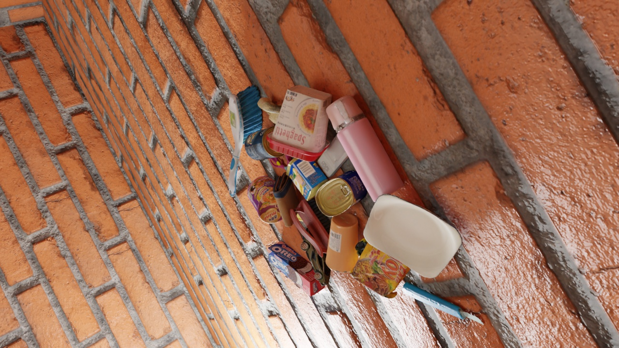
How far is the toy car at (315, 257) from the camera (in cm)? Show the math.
Edges: (303, 236), (327, 284)
Actual size across the line of sight ≈ 14.0 cm
Apparent size = √((327 - 303)² + (284 - 236)²) = 54 px
Focal length ≈ 440 px
Depth = focal length · actual size / apparent size = 440 · 14.0 / 54 = 114.1 cm
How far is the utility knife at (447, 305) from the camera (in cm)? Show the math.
Edges: (403, 286), (483, 324)
Actual size across the line of sight ≈ 17.4 cm
Apparent size = √((483 - 403)² + (324 - 286)²) = 89 px
Depth = focal length · actual size / apparent size = 440 · 17.4 / 89 = 86.0 cm
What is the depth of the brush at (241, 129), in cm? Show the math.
Edges: (234, 95), (233, 196)
Actual size across the line of sight ≈ 27.0 cm
Apparent size = √((234 - 233)² + (196 - 95)²) = 101 px
Depth = focal length · actual size / apparent size = 440 · 27.0 / 101 = 117.6 cm
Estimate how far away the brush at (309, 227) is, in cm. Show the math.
Edges: (296, 207), (326, 252)
Actual size across the line of sight ≈ 13.3 cm
Apparent size = √((326 - 296)² + (252 - 207)²) = 54 px
Depth = focal length · actual size / apparent size = 440 · 13.3 / 54 = 108.4 cm
